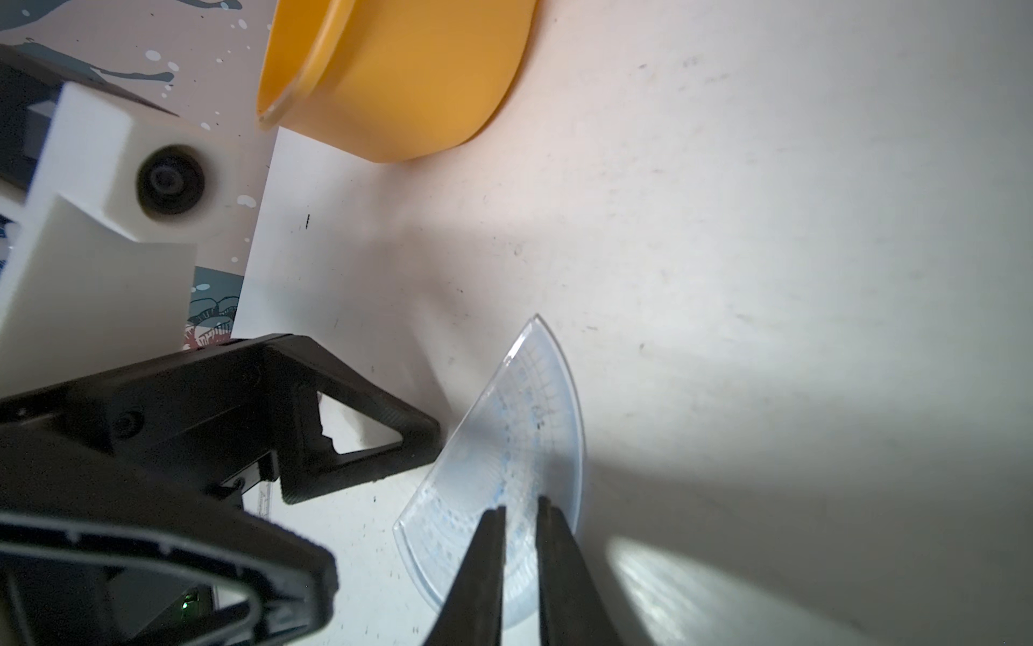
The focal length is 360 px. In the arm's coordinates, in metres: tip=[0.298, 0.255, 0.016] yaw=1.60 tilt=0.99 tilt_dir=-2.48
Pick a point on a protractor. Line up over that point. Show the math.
Protractor: pixel (519, 448)
Spot straight below the gripper: (543, 520)
Gap right in the image ≈ -0.008 m
Gap up in the image ≈ 0.018 m
Image right, in the arm's axes = (cos(yaw), sin(yaw)) = (cos(1.60), sin(1.60)) = (-0.029, 1.000)
Image up, in the arm's axes = (-sin(yaw), cos(yaw)) = (-1.000, -0.029)
Move = gap right × image right + gap up × image up = -0.008 × (-0.029, 1.000) + 0.018 × (-1.000, -0.029) = (-0.018, -0.009) m
New position = tip + move = (0.298, 0.255) + (-0.018, -0.009) = (0.280, 0.246) m
Distance to move = √((-0.018)² + (-0.009)²) = 0.02012 m
Lined up before the move (within 0.02 m)? 0.02012 ≥ 0.02, so no
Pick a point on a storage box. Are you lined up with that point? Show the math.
Storage box: pixel (402, 78)
Spot straight below the gripper: (543, 520)
Gap right in the image ≈ -0.021 m
Gap up in the image ≈ 0.127 m
Image right, in the arm's axes = (cos(yaw), sin(yaw)) = (cos(1.60), sin(1.60)) = (-0.029, 1.000)
Image up, in the arm's axes = (-sin(yaw), cos(yaw)) = (-1.000, -0.029)
Move = gap right × image right + gap up × image up = -0.021 × (-0.029, 1.000) + 0.127 × (-1.000, -0.029) = (-0.126, -0.025) m
New position = tip + move = (0.298, 0.255) + (-0.126, -0.025) = (0.172, 0.230) m
Distance to move = √((-0.126)² + (-0.025)²) = 0.128 m
Lined up (within 0.02 m)? 0.128 ≥ 0.02, so no
